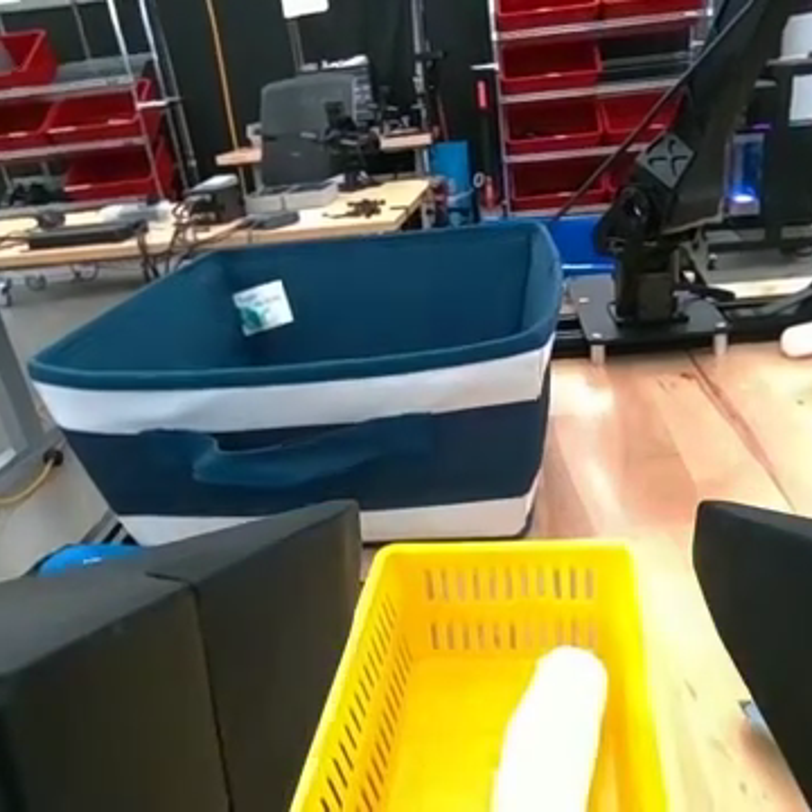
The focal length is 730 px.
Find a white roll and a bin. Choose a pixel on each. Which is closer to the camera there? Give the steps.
White roll: at (555, 729), depth: about 26.3 cm
Bin: at (368, 404), depth: about 35.4 cm
Compare the depths: 26.3 < 35.4
Closer: white roll
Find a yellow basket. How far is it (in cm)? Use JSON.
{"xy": [470, 607], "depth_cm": 32.6}
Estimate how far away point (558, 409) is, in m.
0.582
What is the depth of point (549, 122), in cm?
373.4
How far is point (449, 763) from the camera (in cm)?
28.7
